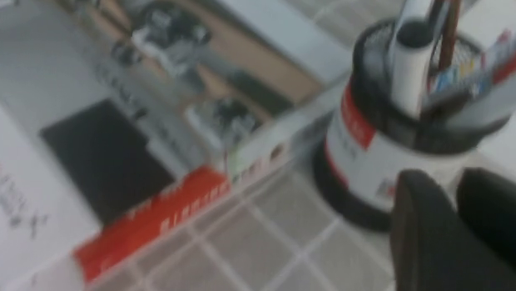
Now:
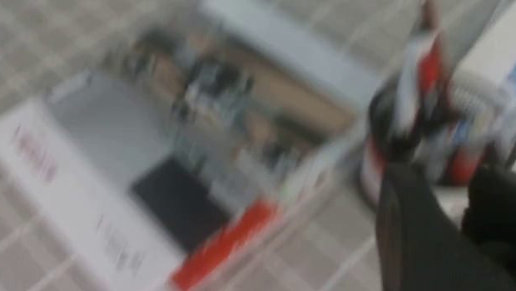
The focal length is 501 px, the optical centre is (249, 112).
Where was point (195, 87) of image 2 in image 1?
[144, 30]
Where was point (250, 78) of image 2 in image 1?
[210, 30]
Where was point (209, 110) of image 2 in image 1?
[159, 54]
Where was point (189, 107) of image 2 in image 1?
[136, 48]
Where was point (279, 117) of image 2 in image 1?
[238, 75]
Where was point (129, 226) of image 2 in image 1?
[40, 171]
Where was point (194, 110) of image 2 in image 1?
[141, 52]
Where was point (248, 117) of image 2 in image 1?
[203, 72]
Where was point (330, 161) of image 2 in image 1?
[292, 131]
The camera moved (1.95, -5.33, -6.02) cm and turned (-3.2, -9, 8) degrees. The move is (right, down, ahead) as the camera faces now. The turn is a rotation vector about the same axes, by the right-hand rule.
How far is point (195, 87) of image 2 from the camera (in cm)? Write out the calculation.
Same point in image 1: (144, 30)
Lens distortion: small
Without the rotation = (144, 30) rotated by (3.2, 9, -8) degrees = (211, 13)
Parallax in y = 13 - 87 = -74 px
Pixels from centre = 13 - 112 = -99 px
Depth = (focal length * move down - pixels from centre * move ahead) / parallax = (501 * (-5.33) - (-99) * (-6.02)) / (-74) = (-2670.33 - 595.98) / (-74) = -3266.31 / (-74) = 44.1 cm
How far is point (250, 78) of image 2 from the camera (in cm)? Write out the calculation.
Same point in image 1: (210, 30)
Lens distortion: small
Without the rotation = (210, 30) rotated by (3.2, 9, -8) degrees = (276, 2)
Parallax in y = 2 - 78 = -76 px
Pixels from centre = 2 - 112 = -110 px
Depth = (focal length * move down - pixels from centre * move ahead) / parallax = (501 * (-5.33) - (-110) * (-6.02)) / (-76) = (-2670.33 - 662.2) / (-76) = -3332.53 / (-76) = 43.8 cm
